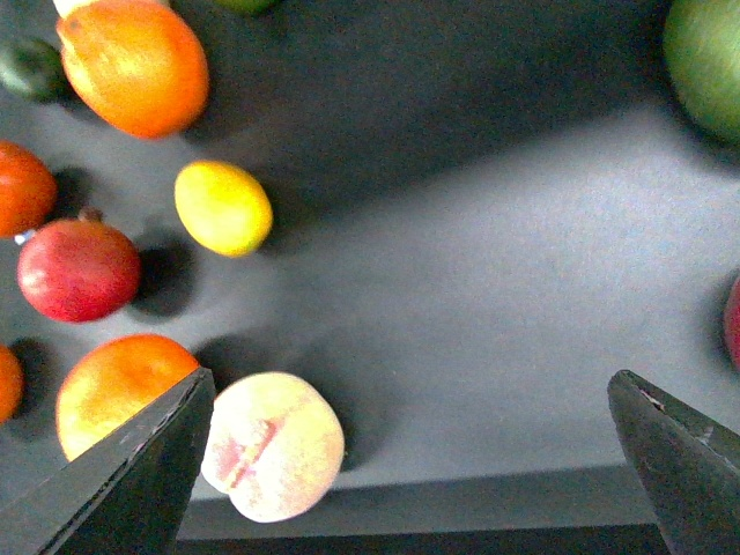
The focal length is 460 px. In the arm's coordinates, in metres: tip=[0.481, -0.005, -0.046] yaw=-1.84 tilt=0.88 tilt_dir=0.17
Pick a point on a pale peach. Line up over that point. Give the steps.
Pale peach: pixel (274, 444)
Spot straight below the gripper: (525, 397)
Gap right in the picture ≈ -0.120 m
Gap up in the picture ≈ -0.027 m
Picture right, in the arm's axes = (cos(yaw), sin(yaw)) = (cos(-1.84), sin(-1.84)) = (-0.266, -0.964)
Picture up, in the arm's axes = (-sin(yaw), cos(yaw)) = (0.964, -0.266)
Move = gap right · picture right + gap up · picture up = -0.120 · (-0.266, -0.964) + (-0.027) · (0.964, -0.266) = (0.006, 0.123) m
New position = tip + move = (0.481, -0.005) + (0.006, 0.123) = (0.487, 0.118) m
Distance to move = √(0.006² + 0.123²) = 0.123 m
Lined up to begin with (within 0.02 m)? 0.123 ≥ 0.02, so no
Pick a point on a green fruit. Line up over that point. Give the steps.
Green fruit: pixel (705, 52)
Spot straight below the gripper: (525, 397)
Gap right in the picture ≈ 0.091 m
Gap up in the picture ≈ 0.142 m
Picture right, in the arm's axes = (cos(yaw), sin(yaw)) = (cos(-1.84), sin(-1.84)) = (-0.266, -0.964)
Picture up, in the arm's axes = (-sin(yaw), cos(yaw)) = (0.964, -0.266)
Move = gap right · picture right + gap up · picture up = 0.091 · (-0.266, -0.964) + 0.142 · (0.964, -0.266) = (0.113, -0.125) m
New position = tip + move = (0.481, -0.005) + (0.113, -0.125) = (0.594, -0.130) m
Distance to move = √(0.113² + (-0.125)²) = 0.169 m
Lined up to begin with (within 0.02 m)? 0.169 ≥ 0.02, so no
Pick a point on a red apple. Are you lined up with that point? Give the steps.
Red apple: pixel (76, 269)
Spot straight below the gripper: (525, 397)
Gap right in the picture ≈ -0.289 m
Gap up in the picture ≈ 0.083 m
Picture right, in the arm's axes = (cos(yaw), sin(yaw)) = (cos(-1.84), sin(-1.84)) = (-0.266, -0.964)
Picture up, in the arm's axes = (-sin(yaw), cos(yaw)) = (0.964, -0.266)
Move = gap right · picture right + gap up · picture up = -0.289 · (-0.266, -0.964) + 0.083 · (0.964, -0.266) = (0.157, 0.257) m
New position = tip + move = (0.481, -0.005) + (0.157, 0.257) = (0.638, 0.252) m
Distance to move = √(0.157² + 0.257²) = 0.301 m
Lined up (within 0.02 m)? 0.301 ≥ 0.02, so no
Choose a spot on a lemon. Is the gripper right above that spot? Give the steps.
Lemon: pixel (222, 207)
Spot straight below the gripper: (525, 397)
Gap right in the picture ≈ -0.171 m
Gap up in the picture ≈ 0.116 m
Picture right, in the arm's axes = (cos(yaw), sin(yaw)) = (cos(-1.84), sin(-1.84)) = (-0.266, -0.964)
Picture up, in the arm's axes = (-sin(yaw), cos(yaw)) = (0.964, -0.266)
Move = gap right · picture right + gap up · picture up = -0.171 · (-0.266, -0.964) + 0.116 · (0.964, -0.266) = (0.157, 0.134) m
New position = tip + move = (0.481, -0.005) + (0.157, 0.134) = (0.638, 0.129) m
Distance to move = √(0.157² + 0.134²) = 0.206 m
Lined up (within 0.02 m)? 0.206 ≥ 0.02, so no
